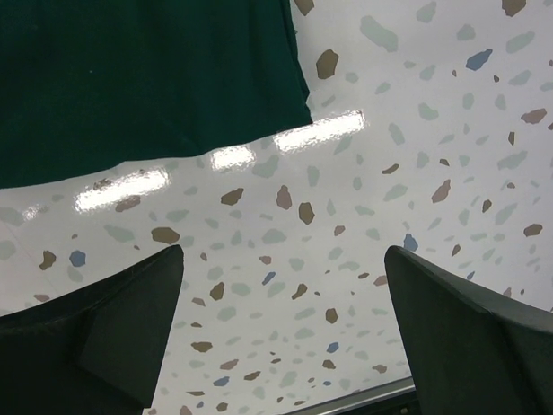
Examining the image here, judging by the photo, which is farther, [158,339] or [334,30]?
[334,30]

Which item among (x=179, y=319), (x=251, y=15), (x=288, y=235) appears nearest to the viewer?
(x=251, y=15)

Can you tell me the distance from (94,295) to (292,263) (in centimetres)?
22.5

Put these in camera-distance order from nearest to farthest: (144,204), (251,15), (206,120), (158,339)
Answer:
(158,339) → (251,15) → (206,120) → (144,204)

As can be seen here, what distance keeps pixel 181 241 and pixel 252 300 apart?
8.7 centimetres

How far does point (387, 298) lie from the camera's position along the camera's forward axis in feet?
1.122

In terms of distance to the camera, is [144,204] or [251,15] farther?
[144,204]

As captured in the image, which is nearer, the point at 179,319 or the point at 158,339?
the point at 158,339

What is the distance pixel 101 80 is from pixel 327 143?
154 mm

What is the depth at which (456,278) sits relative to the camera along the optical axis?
10.4cm

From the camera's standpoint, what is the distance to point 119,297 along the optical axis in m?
0.094

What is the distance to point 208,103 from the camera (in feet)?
0.769

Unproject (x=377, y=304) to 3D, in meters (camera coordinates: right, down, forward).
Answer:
(0.100, 0.095, 0.343)

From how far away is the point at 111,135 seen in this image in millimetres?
237

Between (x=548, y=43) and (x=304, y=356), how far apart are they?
34.1 centimetres

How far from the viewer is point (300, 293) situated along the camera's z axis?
325 millimetres

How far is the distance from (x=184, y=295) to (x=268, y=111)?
0.173 metres

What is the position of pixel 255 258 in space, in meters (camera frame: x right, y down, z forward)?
(-0.018, 0.043, 0.301)

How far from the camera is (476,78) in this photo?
25.2cm

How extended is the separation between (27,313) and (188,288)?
0.231m

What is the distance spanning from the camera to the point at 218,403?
383 millimetres

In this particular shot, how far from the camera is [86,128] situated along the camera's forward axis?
0.764 feet

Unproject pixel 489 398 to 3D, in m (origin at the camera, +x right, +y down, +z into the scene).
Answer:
(0.046, 0.041, 0.073)
